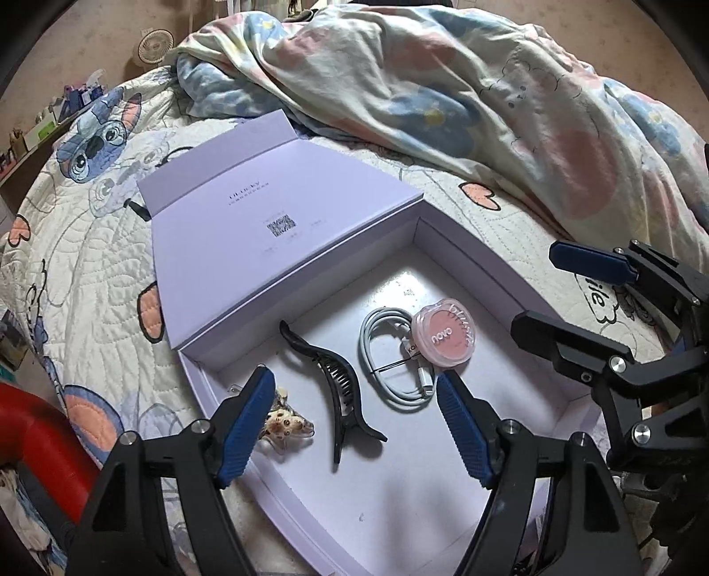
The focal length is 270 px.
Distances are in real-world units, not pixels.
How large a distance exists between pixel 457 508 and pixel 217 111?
0.66 meters

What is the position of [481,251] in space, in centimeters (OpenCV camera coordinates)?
(10.0, -3.8, 19.4)

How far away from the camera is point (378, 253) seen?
0.23 m

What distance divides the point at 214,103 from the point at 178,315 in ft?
1.55

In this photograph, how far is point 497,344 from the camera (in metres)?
0.20

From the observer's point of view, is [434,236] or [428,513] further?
[434,236]

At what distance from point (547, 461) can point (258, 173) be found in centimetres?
32.8

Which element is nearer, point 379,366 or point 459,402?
point 459,402

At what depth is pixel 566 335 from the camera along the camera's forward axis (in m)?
0.09

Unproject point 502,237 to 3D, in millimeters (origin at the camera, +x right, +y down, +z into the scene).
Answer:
(167, -70, 267)

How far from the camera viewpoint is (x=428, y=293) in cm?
22.8

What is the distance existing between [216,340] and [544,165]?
40.4 cm

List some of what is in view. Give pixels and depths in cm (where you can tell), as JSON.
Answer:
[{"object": "quilt", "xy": [89, 275]}, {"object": "lavender box", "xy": [443, 523], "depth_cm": 13.5}, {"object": "small charm", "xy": [288, 423], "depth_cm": 15.0}]

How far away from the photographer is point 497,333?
207 millimetres

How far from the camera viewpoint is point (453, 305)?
0.20m

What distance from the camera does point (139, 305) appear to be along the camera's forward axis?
7.96 inches

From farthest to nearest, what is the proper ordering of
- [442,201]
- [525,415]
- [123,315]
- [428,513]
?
[442,201], [123,315], [525,415], [428,513]

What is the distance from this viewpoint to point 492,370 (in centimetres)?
19.3
